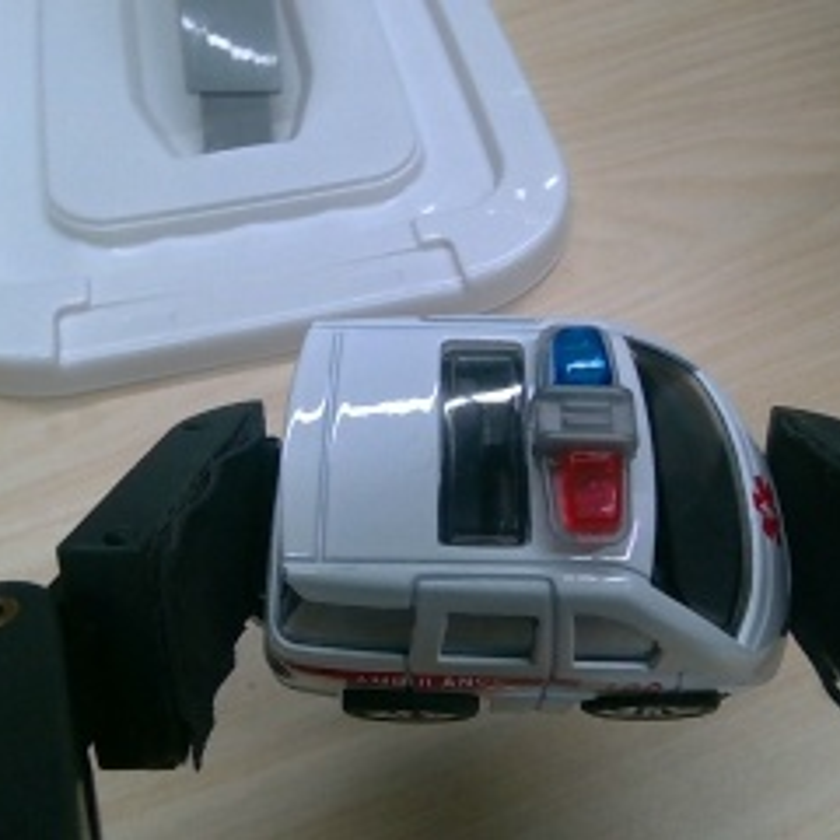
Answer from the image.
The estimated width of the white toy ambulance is 53 mm.
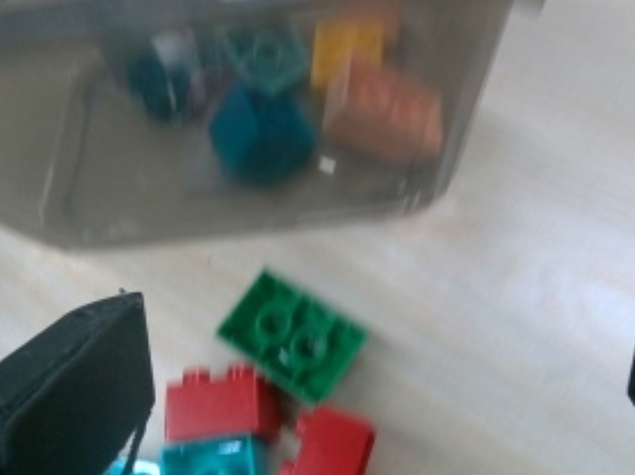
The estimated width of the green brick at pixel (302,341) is 46 mm.
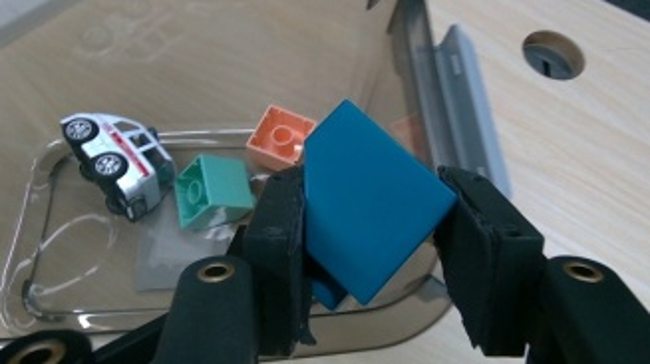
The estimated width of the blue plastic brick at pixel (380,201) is 30 mm.
